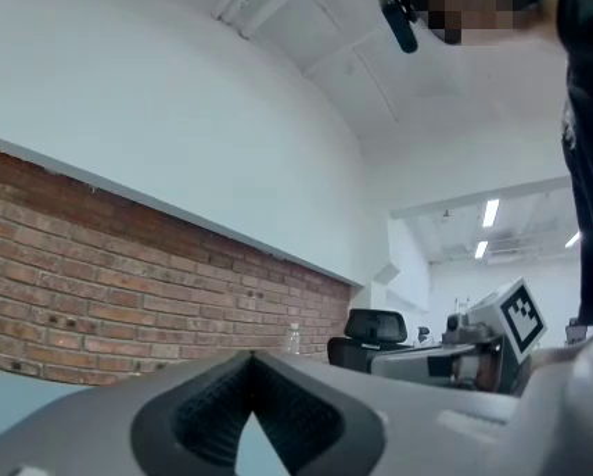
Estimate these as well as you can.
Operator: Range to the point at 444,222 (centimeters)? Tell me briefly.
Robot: Approximately 389.0 centimeters.
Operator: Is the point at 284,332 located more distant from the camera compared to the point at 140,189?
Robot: yes
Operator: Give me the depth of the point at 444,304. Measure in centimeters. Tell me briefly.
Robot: Depth: 527.4 centimeters.
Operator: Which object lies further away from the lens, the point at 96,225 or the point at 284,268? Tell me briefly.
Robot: That would be the point at 284,268.
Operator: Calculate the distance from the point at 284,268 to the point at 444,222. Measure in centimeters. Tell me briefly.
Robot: 404.7 centimeters or so.
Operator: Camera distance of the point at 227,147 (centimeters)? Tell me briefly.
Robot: About 82.6 centimeters.
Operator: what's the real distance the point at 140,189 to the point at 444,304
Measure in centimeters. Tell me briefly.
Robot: Approximately 685.8 centimeters.
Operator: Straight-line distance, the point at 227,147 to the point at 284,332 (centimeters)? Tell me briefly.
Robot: 97.2 centimeters
